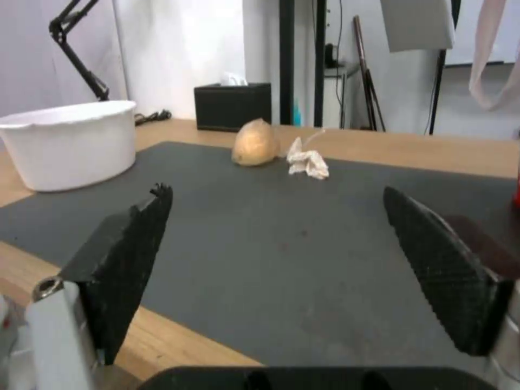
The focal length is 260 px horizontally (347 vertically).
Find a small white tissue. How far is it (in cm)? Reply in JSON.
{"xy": [309, 161], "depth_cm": 47.5}
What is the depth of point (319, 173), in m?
0.452
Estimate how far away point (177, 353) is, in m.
0.203
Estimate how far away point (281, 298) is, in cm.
24.4
